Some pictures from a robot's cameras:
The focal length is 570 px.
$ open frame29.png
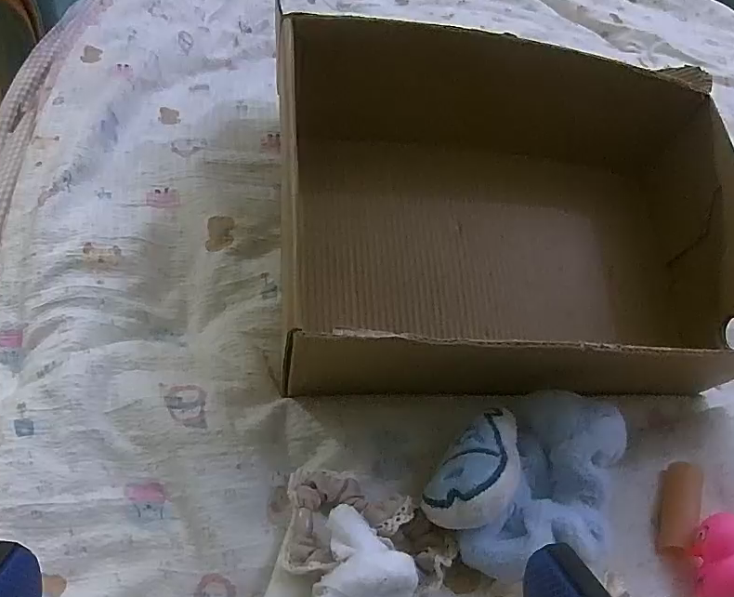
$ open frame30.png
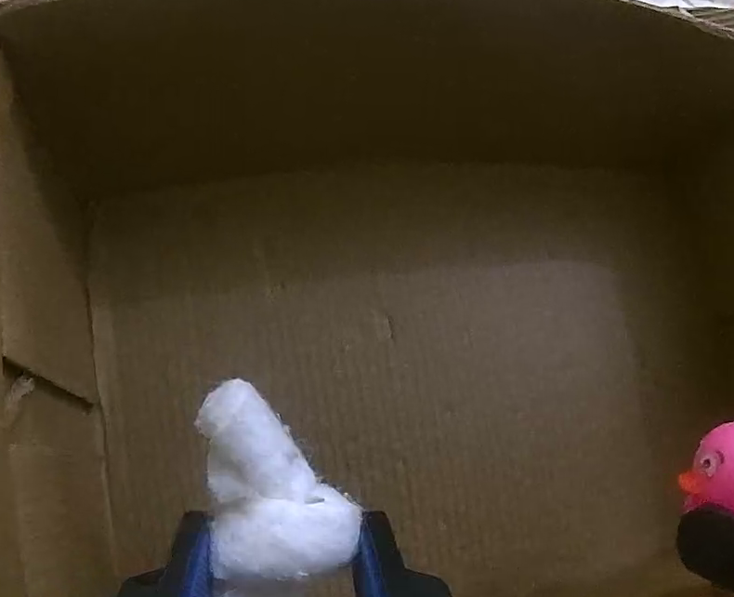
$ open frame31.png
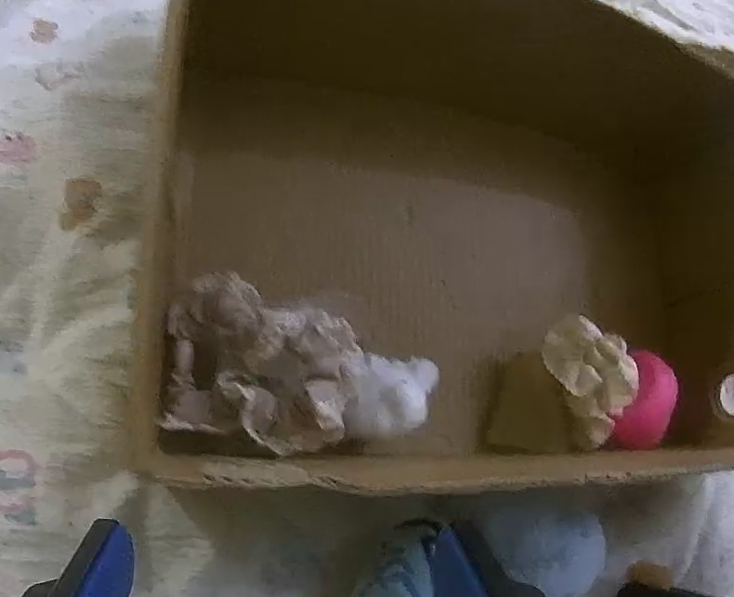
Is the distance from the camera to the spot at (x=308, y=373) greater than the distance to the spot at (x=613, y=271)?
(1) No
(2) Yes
1
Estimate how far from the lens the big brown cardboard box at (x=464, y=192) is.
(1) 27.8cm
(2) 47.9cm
1
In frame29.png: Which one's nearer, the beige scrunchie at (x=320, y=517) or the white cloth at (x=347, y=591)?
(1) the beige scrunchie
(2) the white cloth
2
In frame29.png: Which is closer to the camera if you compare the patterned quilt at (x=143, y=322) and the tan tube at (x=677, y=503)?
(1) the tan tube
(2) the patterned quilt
1
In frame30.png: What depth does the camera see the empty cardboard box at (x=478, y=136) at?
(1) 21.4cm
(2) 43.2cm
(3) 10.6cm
1
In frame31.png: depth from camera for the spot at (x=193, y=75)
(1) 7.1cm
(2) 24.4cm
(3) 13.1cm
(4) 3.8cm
2
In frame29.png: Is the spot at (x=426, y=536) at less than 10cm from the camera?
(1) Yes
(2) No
2
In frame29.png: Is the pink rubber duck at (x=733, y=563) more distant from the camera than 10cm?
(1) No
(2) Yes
2
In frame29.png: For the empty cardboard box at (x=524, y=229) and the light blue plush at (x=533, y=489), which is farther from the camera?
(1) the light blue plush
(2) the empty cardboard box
2
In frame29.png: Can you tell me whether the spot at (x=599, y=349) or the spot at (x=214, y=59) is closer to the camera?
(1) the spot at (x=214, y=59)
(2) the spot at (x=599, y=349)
2
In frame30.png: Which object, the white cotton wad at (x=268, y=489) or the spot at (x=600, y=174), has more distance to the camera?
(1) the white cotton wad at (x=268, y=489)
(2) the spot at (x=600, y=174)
2
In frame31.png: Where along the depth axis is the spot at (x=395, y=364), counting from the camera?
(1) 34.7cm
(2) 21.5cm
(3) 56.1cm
2
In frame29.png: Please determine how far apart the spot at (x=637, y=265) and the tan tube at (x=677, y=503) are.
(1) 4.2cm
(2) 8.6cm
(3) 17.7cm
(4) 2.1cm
3
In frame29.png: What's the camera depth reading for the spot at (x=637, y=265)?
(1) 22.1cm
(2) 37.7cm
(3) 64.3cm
2
